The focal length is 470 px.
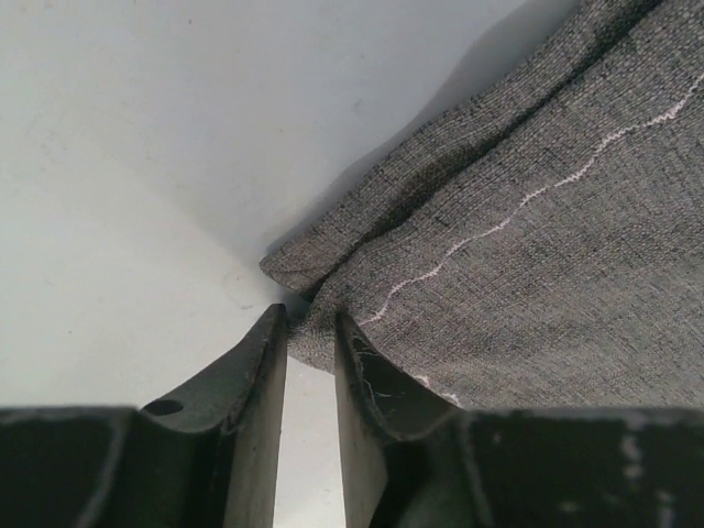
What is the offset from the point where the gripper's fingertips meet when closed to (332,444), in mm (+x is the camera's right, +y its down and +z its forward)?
(5, 63, 63)

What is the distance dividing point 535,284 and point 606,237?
2.4 centimetres

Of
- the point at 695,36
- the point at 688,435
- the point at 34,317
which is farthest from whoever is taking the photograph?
the point at 34,317

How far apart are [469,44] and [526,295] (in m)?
0.08

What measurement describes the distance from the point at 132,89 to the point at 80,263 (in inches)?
2.31

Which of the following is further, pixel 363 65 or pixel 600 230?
pixel 600 230

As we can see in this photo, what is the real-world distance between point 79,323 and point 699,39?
18.2 cm

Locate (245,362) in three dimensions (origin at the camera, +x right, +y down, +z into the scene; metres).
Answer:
(-0.022, 0.021, 0.097)

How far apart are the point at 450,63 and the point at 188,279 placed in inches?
3.71

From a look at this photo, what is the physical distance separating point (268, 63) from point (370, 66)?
0.89 inches

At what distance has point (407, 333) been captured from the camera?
0.16 meters

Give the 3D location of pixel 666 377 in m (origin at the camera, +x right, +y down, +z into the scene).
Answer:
(0.120, 0.044, 0.190)

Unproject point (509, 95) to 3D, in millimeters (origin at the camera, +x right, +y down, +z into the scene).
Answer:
(36, -38, 110)

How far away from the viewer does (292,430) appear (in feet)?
0.66

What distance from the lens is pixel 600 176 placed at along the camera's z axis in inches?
4.96

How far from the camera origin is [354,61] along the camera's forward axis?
0.10 metres

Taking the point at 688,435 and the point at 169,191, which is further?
the point at 169,191

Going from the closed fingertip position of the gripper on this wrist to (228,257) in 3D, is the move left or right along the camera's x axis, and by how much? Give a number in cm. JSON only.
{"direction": "left", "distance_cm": 2.3}

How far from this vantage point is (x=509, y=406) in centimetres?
19.6

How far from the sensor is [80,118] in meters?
0.11

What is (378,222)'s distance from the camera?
0.434 ft

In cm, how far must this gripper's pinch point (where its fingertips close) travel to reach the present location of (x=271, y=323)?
2.4

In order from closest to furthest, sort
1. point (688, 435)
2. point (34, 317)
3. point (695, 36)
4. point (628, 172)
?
point (688, 435) → point (695, 36) → point (628, 172) → point (34, 317)

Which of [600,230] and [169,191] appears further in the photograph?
[600,230]

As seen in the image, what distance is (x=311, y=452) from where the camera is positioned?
0.21 meters

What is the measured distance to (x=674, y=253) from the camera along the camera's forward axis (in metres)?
0.15

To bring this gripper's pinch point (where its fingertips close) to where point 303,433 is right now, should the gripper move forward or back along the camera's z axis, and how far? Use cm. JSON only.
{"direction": "forward", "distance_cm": 5.4}
